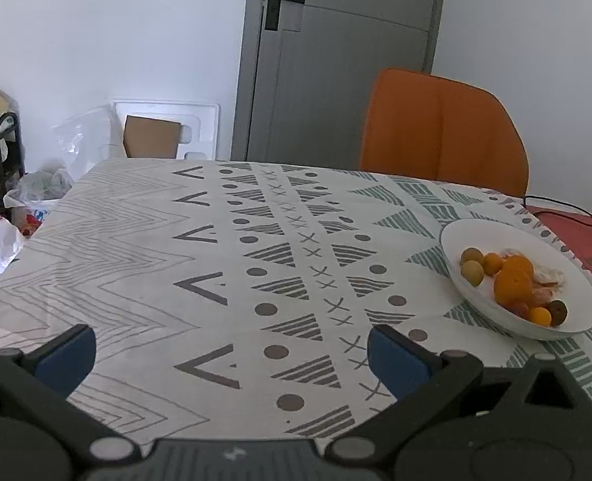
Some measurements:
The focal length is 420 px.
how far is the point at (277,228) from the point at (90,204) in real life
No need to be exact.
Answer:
Approximately 9 in
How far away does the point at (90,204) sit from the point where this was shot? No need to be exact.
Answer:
Approximately 17 in
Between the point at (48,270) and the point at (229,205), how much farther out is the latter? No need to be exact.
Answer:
Approximately 7 in
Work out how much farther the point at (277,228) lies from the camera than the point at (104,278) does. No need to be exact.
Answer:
Approximately 5 in
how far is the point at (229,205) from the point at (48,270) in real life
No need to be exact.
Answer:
Approximately 9 in
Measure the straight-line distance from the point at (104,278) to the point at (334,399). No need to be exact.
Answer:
Approximately 8 in
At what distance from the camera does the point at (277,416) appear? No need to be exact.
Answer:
Approximately 10 in
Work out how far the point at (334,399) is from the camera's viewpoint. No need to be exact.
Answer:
Approximately 11 in
